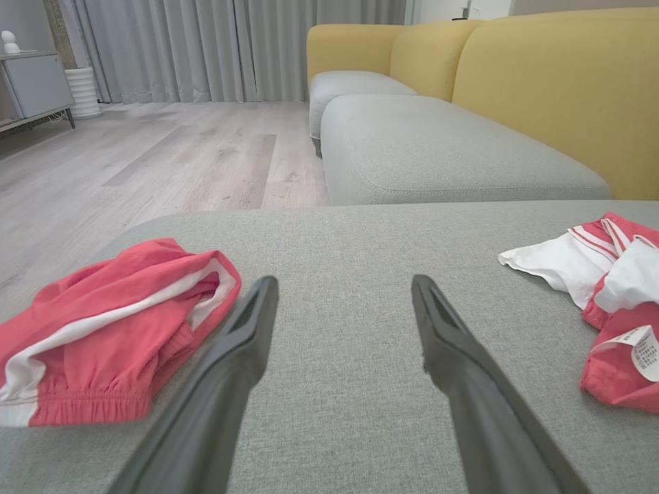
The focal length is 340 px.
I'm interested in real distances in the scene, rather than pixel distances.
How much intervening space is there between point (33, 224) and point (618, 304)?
1.630 metres

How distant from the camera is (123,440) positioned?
0.640 feet

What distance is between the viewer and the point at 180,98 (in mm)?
3423

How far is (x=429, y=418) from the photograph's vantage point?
198mm

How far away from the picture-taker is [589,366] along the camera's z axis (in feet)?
0.674

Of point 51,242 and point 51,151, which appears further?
point 51,151

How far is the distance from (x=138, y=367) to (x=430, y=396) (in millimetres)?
178

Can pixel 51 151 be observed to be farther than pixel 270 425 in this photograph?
Yes

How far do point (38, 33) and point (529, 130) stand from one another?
3404mm

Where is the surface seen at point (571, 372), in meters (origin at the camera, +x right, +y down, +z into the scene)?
(0.169, 0.088, 0.219)

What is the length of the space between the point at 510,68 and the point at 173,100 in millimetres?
3280

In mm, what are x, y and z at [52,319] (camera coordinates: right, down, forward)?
(-160, 42, 194)

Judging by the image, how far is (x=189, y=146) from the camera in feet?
6.785

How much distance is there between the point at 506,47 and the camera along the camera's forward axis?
1141 mm

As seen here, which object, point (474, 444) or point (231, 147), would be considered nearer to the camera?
point (474, 444)

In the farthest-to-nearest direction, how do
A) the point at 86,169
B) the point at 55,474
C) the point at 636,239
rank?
the point at 86,169 → the point at 636,239 → the point at 55,474

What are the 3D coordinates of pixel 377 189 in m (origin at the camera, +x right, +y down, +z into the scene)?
(0.094, -0.113, 0.655)

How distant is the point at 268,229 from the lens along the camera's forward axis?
0.413 m

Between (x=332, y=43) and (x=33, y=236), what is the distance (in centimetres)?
240.4

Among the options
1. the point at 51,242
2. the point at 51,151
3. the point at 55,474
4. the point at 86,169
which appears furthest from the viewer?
the point at 51,151

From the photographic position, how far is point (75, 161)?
183.5 cm

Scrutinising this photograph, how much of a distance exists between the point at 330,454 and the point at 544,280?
0.811ft

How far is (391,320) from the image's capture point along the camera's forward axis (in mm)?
265
